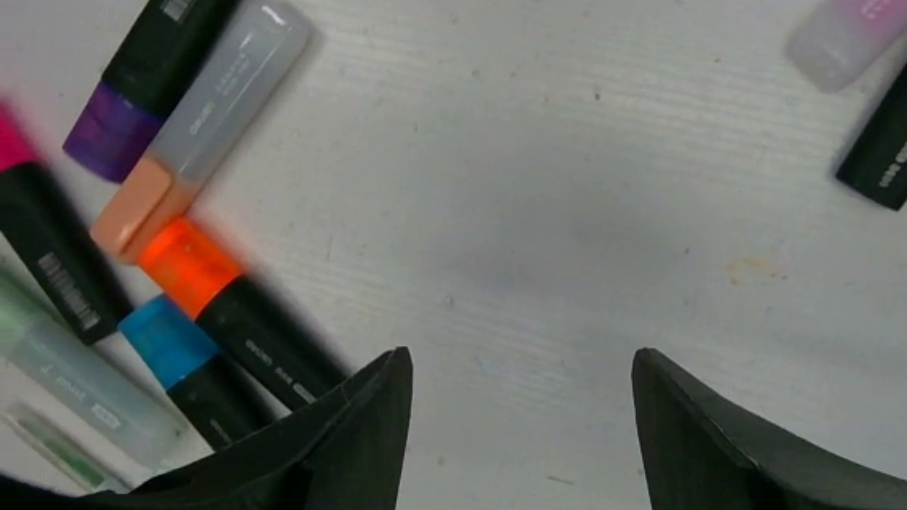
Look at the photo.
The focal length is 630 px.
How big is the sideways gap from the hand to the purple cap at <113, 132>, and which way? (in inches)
6.0 left

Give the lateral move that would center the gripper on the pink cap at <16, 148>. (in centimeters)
19.7 left

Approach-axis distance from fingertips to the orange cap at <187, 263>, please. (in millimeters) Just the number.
66

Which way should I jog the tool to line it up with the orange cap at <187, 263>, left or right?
left

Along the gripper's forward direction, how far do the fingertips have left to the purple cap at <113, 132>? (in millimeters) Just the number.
100

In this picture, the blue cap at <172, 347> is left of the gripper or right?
left

